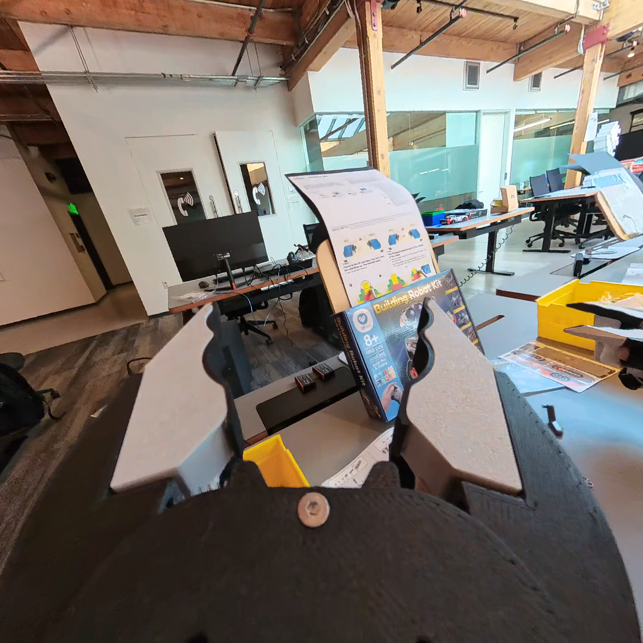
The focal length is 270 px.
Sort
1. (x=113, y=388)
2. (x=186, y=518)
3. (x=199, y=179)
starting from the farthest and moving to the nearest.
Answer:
(x=199, y=179) → (x=113, y=388) → (x=186, y=518)

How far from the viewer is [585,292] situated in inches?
29.34

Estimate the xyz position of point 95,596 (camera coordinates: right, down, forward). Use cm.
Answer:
(-3.4, 4.2, 4.1)

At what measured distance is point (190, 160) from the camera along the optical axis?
3861 millimetres

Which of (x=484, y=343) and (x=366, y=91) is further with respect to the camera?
(x=366, y=91)

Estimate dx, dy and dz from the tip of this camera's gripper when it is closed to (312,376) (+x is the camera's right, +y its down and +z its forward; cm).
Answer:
(-2.2, 16.2, 57.2)

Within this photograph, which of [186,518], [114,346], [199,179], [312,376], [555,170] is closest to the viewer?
[186,518]

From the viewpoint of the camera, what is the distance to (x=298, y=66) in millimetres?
3802

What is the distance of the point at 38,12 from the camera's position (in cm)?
251.2

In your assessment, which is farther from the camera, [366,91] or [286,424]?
[366,91]

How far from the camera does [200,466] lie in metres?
0.065

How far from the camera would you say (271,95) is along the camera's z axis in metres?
4.118

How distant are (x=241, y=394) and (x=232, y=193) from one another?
3532 mm

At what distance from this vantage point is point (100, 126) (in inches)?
130.84

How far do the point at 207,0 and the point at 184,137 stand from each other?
4.610ft

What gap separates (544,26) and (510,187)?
4.622 meters

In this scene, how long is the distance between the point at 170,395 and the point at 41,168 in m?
7.174

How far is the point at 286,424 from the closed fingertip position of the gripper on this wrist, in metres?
0.503

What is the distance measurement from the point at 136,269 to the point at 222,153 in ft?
6.890

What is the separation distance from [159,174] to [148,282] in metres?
1.520

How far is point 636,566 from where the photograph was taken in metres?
0.287

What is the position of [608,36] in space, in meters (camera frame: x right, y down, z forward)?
(4.474, -4.443, 4.208)

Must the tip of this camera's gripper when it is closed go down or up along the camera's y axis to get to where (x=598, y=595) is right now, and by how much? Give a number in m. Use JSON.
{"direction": "down", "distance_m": 0.058}

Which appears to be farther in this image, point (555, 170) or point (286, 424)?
point (555, 170)

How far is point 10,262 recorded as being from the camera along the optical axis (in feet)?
15.675

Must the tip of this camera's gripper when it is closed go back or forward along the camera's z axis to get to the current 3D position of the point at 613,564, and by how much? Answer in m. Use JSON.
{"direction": "back", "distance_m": 0.106}

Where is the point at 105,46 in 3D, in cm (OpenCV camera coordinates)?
(-253.8, -324.0, 317.7)
